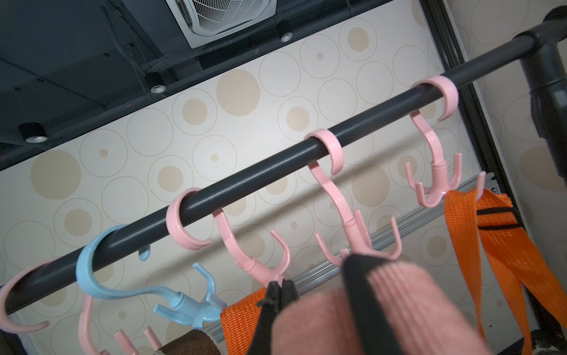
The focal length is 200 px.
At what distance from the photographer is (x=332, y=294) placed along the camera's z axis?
0.070m

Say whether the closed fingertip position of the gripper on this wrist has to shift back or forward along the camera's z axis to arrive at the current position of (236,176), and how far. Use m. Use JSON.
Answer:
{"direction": "forward", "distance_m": 0.049}

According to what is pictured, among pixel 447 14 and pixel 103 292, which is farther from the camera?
pixel 447 14

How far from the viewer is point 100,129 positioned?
44.8 centimetres

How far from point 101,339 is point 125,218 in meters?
0.265

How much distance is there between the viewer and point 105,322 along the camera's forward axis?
17.88 inches

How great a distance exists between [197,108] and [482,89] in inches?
27.88

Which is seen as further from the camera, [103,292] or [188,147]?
[188,147]

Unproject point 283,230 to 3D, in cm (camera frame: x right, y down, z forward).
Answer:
(0.6, 12.4, 49.6)

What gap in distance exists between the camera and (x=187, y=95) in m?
0.465

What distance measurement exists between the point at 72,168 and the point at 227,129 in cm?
35.3

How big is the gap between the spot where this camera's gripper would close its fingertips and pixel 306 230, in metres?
0.419

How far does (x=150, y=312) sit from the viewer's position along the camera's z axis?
46.4 cm

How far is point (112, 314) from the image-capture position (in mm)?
455

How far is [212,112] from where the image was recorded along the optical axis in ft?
1.548

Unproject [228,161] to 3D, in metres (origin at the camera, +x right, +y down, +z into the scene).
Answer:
(-0.128, -0.035, 0.478)

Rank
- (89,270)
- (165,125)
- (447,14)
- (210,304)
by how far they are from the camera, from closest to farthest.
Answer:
(89,270), (210,304), (165,125), (447,14)

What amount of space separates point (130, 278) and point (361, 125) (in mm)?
573

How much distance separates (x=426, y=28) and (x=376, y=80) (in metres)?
0.194

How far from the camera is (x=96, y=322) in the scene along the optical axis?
0.452 metres

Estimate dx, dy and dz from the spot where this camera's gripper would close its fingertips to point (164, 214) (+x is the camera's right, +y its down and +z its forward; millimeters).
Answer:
(-76, -27, 34)

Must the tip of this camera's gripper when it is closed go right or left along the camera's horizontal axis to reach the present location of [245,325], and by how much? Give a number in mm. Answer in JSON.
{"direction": "left", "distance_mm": 26}

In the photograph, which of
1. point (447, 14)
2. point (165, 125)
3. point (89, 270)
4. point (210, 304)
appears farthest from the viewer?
point (447, 14)

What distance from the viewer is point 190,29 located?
68.86 inches

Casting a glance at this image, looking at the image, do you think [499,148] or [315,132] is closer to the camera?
[315,132]

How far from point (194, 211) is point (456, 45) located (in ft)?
2.320

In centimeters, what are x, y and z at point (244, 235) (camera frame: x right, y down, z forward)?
(-8.9, 13.3, 48.5)
